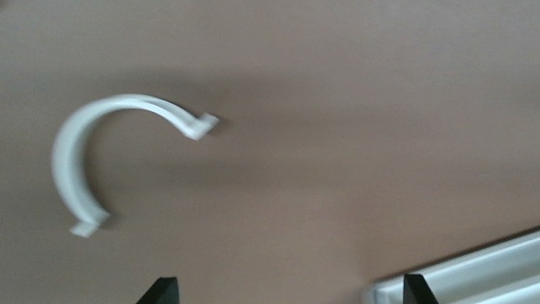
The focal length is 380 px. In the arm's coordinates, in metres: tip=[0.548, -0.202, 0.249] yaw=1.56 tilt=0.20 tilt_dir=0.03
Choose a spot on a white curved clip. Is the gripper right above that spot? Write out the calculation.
White curved clip: pixel (69, 150)
Spot straight below the gripper: (304, 129)
Error right in the image ≈ -0.247 m
Error up in the image ≈ -0.011 m
Image right, in the arm's axes = (cos(yaw), sin(yaw)) = (cos(1.56), sin(1.56)) = (0.011, 1.000)
Image up, in the arm's axes = (-sin(yaw), cos(yaw)) = (-1.000, 0.011)
Move = error right × image right + error up × image up = -0.247 × (0.011, 1.000) + (-0.011) × (-1.000, 0.011) = (0.008, -0.247) m
New position = tip + move = (0.548, -0.202) + (0.008, -0.247) = (0.556, -0.449) m
Length of the move = √(0.008² + (-0.247)²) = 0.247 m
Lined up (within 0.02 m)? 0.247 ≥ 0.02, so no
